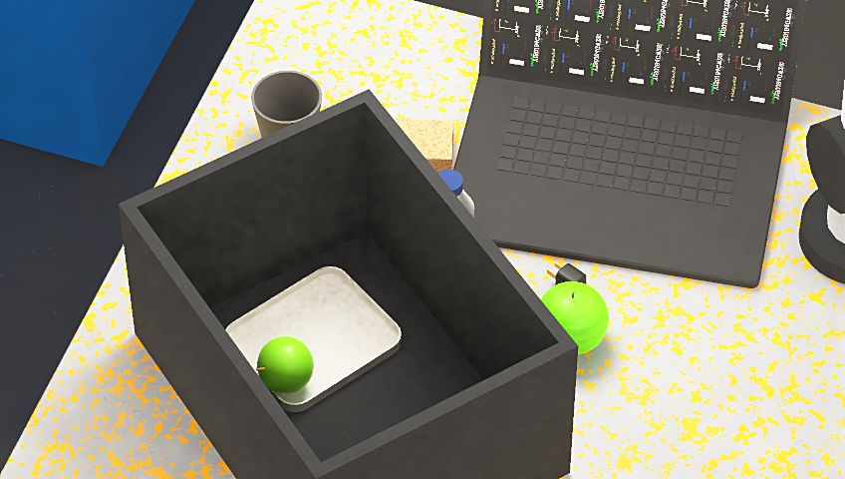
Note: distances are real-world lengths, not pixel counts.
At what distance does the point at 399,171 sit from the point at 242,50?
0.422m

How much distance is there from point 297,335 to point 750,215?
526mm

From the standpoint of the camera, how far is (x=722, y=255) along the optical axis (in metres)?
3.261

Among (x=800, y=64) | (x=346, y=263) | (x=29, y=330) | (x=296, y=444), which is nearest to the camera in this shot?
(x=296, y=444)

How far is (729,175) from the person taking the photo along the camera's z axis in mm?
3333

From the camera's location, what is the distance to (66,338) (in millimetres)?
4067

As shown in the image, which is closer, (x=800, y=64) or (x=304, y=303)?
(x=304, y=303)

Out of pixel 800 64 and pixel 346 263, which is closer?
pixel 346 263

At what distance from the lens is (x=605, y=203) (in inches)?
130.28

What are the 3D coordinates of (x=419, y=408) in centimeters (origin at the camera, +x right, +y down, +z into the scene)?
(-0.4, 17.9, 314.3)

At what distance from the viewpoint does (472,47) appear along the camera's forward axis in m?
3.474

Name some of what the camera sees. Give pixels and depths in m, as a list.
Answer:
- tray (325, 328): 3.207 m

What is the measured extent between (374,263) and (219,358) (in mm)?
364

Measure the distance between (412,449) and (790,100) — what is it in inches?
29.08

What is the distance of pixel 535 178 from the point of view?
10.932 ft

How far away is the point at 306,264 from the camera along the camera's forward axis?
128.58 inches

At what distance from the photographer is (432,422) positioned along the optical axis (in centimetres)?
287.2

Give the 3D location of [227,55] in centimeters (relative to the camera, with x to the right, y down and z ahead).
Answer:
(-22.8, -21.5, 346.6)
